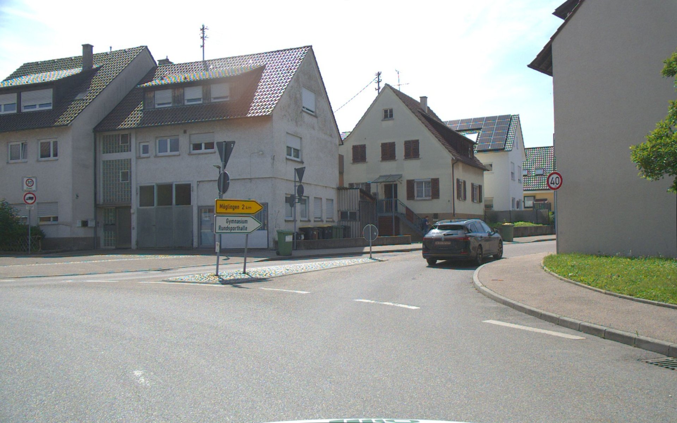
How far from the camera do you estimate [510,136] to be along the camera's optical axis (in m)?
49.0

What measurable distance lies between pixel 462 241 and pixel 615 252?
190 inches

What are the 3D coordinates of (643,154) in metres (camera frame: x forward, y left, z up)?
(10.88, -5.73, 0.97)

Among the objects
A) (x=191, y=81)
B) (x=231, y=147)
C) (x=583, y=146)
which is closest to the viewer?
(x=583, y=146)

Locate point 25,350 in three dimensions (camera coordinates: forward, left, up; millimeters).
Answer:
(6429, 3598, -1532)

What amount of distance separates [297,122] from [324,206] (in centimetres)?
573

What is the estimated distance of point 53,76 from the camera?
1289 inches

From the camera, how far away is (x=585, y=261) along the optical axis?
15528 mm

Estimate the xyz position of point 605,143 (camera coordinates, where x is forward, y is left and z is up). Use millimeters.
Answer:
(18260, -8391, 1977)

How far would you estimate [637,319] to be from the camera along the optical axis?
26.7ft

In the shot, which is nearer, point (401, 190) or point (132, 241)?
point (132, 241)

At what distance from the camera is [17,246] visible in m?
28.2

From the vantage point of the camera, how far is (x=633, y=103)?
17686 millimetres

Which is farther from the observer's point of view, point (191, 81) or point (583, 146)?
point (191, 81)

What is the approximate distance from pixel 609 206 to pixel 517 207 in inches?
1325

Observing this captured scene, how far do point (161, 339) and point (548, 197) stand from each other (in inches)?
2210

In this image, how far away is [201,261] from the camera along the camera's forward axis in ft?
74.2

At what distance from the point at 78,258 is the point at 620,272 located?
21596 mm

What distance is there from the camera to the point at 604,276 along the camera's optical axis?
1248 cm

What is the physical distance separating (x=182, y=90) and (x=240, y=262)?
12403 mm

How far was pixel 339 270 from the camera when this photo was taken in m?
17.7

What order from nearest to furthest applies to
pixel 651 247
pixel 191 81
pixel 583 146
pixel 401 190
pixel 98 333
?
1. pixel 98 333
2. pixel 651 247
3. pixel 583 146
4. pixel 191 81
5. pixel 401 190

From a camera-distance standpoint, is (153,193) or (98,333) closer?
(98,333)
